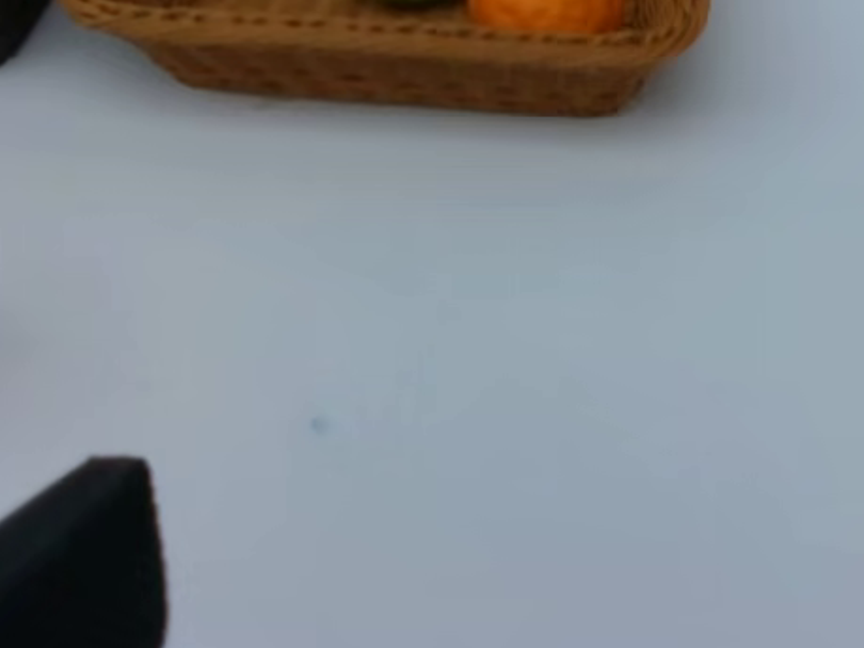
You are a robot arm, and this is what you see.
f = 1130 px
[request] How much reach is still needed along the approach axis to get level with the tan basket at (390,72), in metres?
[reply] 0.419
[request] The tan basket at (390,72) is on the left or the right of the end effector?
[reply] left
